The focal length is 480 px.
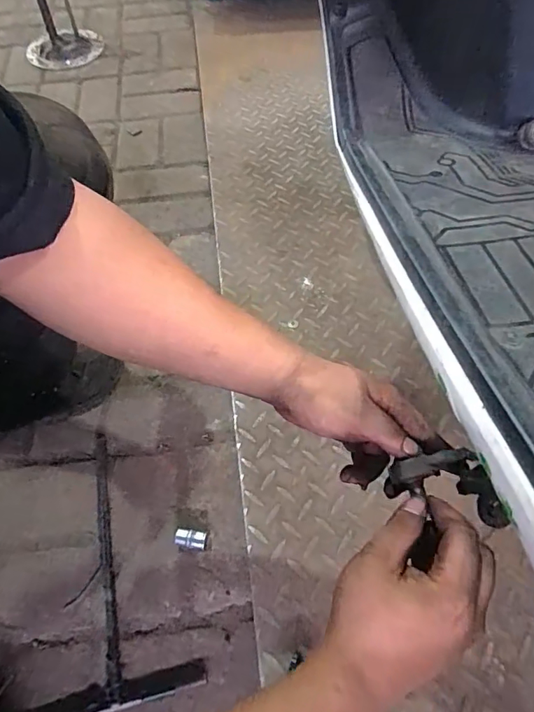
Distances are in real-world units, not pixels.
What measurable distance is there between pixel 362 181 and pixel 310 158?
630mm

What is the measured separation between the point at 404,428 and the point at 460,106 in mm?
331

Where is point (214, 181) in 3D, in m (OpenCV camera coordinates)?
(-0.110, -0.368, 0.981)

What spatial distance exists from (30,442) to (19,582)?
0.174 metres

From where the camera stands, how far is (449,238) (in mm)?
360

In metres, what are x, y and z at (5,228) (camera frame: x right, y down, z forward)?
(-0.157, -0.077, 0.281)

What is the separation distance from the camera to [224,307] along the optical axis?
1.222 ft

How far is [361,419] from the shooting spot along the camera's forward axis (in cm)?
35.4

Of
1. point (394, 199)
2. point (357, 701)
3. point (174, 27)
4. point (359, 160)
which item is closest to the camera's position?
point (357, 701)

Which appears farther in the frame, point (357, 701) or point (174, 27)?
point (174, 27)

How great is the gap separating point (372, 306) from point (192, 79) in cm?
87.5

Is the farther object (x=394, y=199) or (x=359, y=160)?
(x=359, y=160)

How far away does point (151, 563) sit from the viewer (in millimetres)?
609

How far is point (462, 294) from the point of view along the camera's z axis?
1.047 ft

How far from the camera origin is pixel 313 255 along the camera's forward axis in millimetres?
865

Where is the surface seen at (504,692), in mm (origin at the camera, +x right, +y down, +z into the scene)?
(251, 354, 535)

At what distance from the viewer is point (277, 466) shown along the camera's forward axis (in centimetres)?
66.4

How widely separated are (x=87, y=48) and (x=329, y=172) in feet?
2.777

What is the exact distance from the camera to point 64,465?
673 millimetres

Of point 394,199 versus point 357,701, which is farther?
point 394,199

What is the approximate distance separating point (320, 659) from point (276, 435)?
39.1 centimetres

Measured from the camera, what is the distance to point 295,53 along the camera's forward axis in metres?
1.224

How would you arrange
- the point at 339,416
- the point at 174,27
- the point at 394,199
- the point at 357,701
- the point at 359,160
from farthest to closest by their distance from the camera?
the point at 174,27 → the point at 359,160 → the point at 394,199 → the point at 339,416 → the point at 357,701
